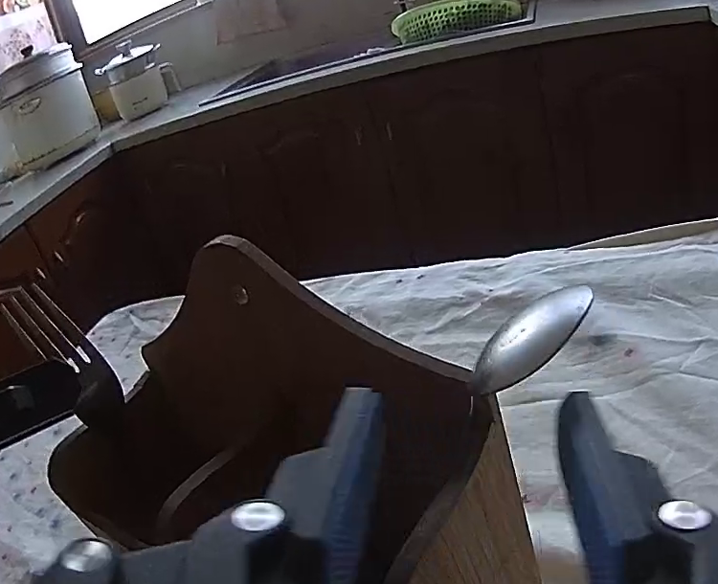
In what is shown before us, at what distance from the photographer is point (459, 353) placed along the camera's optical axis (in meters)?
0.352

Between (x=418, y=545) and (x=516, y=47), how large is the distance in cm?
103.1

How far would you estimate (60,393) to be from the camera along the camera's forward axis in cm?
18.4

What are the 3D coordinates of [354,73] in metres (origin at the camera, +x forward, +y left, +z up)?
(1.091, 0.017, 0.421)

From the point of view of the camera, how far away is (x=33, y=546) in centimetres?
32.4

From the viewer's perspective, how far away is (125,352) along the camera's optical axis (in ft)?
1.646

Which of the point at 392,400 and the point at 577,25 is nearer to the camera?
the point at 392,400

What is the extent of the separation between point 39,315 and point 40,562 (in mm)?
235

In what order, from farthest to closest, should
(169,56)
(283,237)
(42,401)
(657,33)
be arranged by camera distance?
(169,56) → (283,237) → (657,33) → (42,401)

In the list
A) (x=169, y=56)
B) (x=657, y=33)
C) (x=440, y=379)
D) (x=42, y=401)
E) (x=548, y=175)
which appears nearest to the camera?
(x=440, y=379)

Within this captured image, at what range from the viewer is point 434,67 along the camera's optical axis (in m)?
1.041

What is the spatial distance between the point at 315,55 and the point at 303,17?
0.654 ft

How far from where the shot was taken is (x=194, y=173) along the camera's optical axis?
1.312 metres

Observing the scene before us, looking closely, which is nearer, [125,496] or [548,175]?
[125,496]

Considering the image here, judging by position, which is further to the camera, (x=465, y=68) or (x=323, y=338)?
(x=465, y=68)

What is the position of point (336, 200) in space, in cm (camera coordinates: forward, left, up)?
(125.6, 5.0, 19.4)

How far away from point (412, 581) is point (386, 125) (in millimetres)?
1100

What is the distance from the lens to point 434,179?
3.839ft

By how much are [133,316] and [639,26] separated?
92.2 centimetres

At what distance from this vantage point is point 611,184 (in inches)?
41.75

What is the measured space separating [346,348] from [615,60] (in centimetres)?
99.9

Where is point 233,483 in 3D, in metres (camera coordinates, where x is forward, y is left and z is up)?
(0.160, 0.037, -0.054)

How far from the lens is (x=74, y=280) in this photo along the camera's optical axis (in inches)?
47.09
